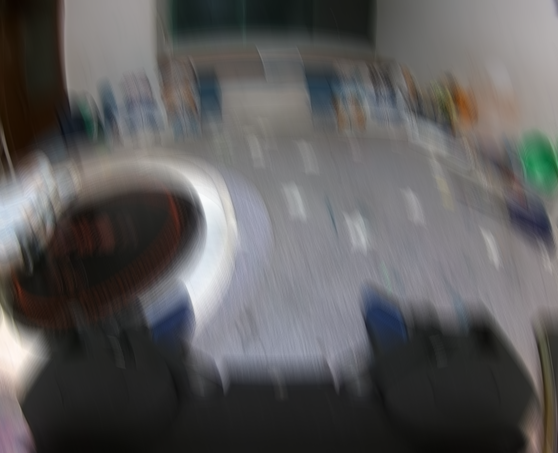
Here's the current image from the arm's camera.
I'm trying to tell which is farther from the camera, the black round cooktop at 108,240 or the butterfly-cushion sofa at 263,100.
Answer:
The butterfly-cushion sofa
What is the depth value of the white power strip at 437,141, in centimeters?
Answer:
Approx. 43.9 cm
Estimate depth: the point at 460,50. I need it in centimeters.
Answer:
Approx. 121.0 cm
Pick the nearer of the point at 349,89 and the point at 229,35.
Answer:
The point at 349,89
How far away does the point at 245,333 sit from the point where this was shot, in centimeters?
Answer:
Approx. 13.6 cm
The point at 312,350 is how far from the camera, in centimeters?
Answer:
Approx. 12.9 cm
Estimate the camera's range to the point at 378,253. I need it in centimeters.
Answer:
Approx. 19.1 cm
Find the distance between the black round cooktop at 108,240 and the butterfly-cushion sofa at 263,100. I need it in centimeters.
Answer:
Approx. 155.9 cm
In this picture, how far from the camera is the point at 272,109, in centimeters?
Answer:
Approx. 153.9 cm
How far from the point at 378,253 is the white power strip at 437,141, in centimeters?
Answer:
Approx. 39.3 cm
